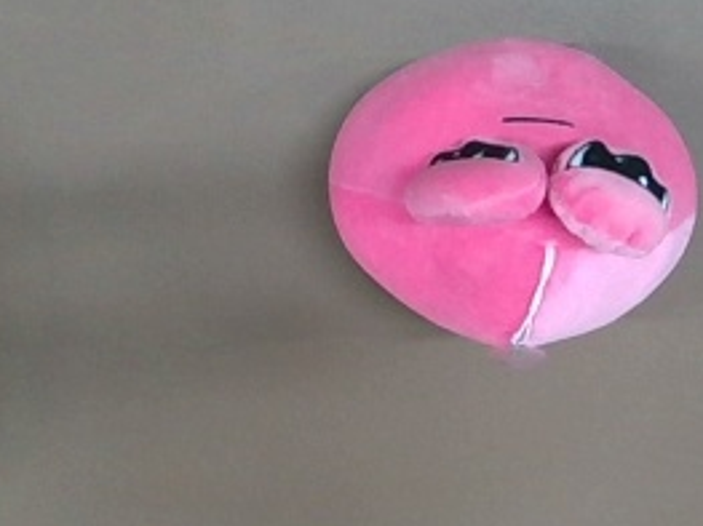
Placing a thin print of this photo face down on a lightbox and looking down through the paper, which side would the toy appear on: right or left? Return JSON. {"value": "left"}
Would the centre of the photo get closer to the toy if the toy were nudged slightly leftward? Return JSON. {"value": "yes"}
